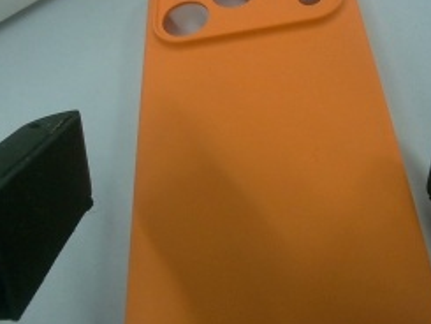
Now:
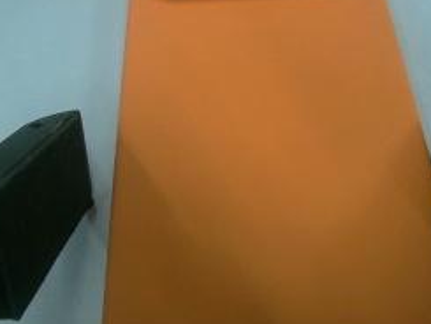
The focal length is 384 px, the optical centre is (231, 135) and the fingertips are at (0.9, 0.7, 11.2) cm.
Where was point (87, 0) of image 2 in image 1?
[113, 55]
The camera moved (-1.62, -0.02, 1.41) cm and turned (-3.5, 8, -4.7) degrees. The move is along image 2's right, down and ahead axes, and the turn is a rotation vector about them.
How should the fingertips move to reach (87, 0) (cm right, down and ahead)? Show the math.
Match in image 1: (113, 55)
Lens distortion: small
Corrected for the turn = (113, 55) rotated by (3.5, -8, 4.7) degrees = (57, 13)
Disparity in x = 57 - 87 = -30 px
Pixels from centre = 57 - 231 = -174 px
Depth = (focal length * move right - pixels from centre * move ahead) / disparity = (384 * (-1.62) - (-174) * 1.41) / (-30) = (-622.08 - (-245.34)) / (-30) = -376.74 / (-30) = 12.6 cm
Right of the camera = (x - centre x) * depth / focal length = (87 - 231) * 12.6 / 384 = -4.7 cm
Down from the camera = (y - centre y) * depth / focal length = (0 - 135) * 12.6 / 384 = -4.4 cm
From the fingertips = (right, down, depth) - fingertips = (-4.7, -4.4, 12.6) - (0.9, 0.7, 11.2) = (-5.6, -5.1, 1.4) cm
Between the fingers? no
